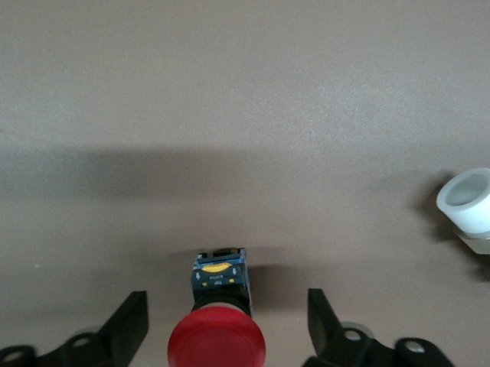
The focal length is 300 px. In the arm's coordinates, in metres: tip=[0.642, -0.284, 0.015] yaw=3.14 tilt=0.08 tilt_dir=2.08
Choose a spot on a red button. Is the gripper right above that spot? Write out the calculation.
Red button: at (217, 345)
Going straight down, the gripper lands at: (228, 298)
Gap right in the picture ≈ -0.003 m
Gap up in the picture ≈ 0.008 m, after correcting for the viewing angle (in raw pixels, the point is below the landing spot)
Picture right, in the arm's axes = (cos(yaw), sin(yaw)) = (cos(3.14), sin(3.14)) = (-1.000, 0.002)
Picture up, in the arm's axes = (-sin(yaw), cos(yaw)) = (-0.002, -1.000)
Move = gap right × picture right + gap up × picture up = -0.003 × (-1.000, 0.002) + 0.008 × (-0.002, -1.000) = (0.003, -0.008) m
Goal = tip + move = (0.642, -0.284) + (0.003, -0.008) = (0.645, -0.292) m
Length of the move = √(0.003² + (-0.008)²) = 0.009 m
Lined up (within 0.02 m)? 0.009 < 0.02, so yes
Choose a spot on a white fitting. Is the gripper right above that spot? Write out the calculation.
White fitting: at (466, 202)
Going straight down, the gripper lands at: (228, 298)
Gap right in the picture ≈ 0.131 m
Gap up in the picture ≈ 0.051 m
Picture right, in the arm's axes = (cos(yaw), sin(yaw)) = (cos(3.14), sin(3.14)) = (-1.000, 0.002)
Picture up, in the arm's axes = (-sin(yaw), cos(yaw)) = (-0.002, -1.000)
Move = gap right × picture right + gap up × picture up = 0.131 × (-1.000, 0.002) + 0.051 × (-0.002, -1.000) = (-0.131, -0.051) m
Goal = tip + move = (0.642, -0.284) + (-0.131, -0.051) = (0.511, -0.335) m
Length of the move = √((-0.131)² + (-0.051)²) = 0.141 m
Lined up (within 0.02 m)? 0.141 ≥ 0.02, so no
